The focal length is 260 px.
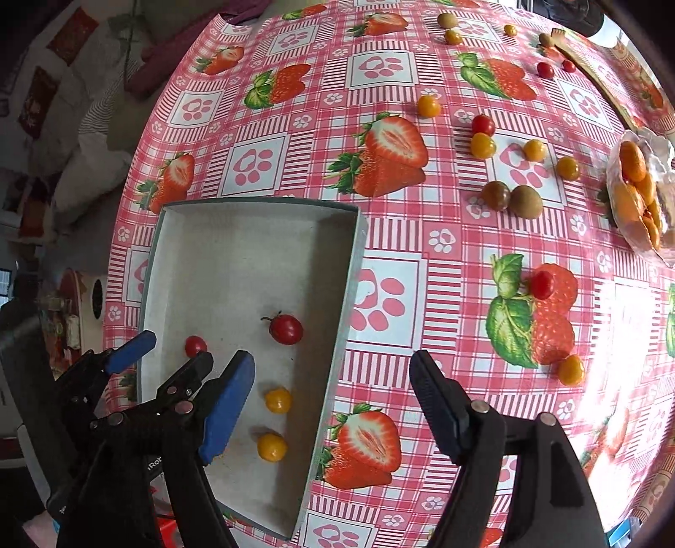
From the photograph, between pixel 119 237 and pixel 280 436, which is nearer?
pixel 280 436

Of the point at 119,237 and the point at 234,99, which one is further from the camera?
the point at 234,99

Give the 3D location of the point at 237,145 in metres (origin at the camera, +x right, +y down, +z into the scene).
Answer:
(-0.104, -0.158, 0.244)

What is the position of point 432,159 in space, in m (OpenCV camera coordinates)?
(0.082, -0.103, 0.180)

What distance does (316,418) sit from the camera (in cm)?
18.5

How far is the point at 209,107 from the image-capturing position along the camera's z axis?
0.887 feet

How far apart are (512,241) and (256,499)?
335mm

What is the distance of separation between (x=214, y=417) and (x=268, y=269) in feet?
0.494

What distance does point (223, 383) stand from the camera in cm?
8.7

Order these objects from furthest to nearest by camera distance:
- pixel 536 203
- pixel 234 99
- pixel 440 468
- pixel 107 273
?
1. pixel 234 99
2. pixel 107 273
3. pixel 440 468
4. pixel 536 203

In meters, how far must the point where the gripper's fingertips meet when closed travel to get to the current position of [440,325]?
0.087

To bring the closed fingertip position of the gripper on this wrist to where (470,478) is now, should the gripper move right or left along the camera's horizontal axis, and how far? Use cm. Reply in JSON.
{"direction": "right", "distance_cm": 3.3}

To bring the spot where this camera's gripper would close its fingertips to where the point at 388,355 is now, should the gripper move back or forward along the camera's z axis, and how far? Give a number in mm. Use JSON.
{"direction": "forward", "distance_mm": 50}

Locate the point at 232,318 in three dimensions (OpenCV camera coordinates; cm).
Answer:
(-8.7, 2.7, 21.6)

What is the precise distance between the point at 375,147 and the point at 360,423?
223 mm

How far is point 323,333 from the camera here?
0.190 m

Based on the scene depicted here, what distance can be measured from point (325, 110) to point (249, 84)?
0.484 ft

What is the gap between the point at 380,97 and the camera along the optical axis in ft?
0.643

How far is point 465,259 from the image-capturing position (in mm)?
168

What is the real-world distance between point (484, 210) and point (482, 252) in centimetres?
3.4

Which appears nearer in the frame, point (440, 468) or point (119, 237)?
point (440, 468)

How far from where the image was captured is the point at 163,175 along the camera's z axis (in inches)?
10.27

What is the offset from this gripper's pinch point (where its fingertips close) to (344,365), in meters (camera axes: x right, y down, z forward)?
(0.008, 0.021, 0.059)

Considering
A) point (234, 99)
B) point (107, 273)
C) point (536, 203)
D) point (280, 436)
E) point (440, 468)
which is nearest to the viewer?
point (536, 203)

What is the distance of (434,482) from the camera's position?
0.155m

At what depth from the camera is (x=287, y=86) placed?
0.770 ft

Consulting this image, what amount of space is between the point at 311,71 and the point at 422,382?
32.8cm
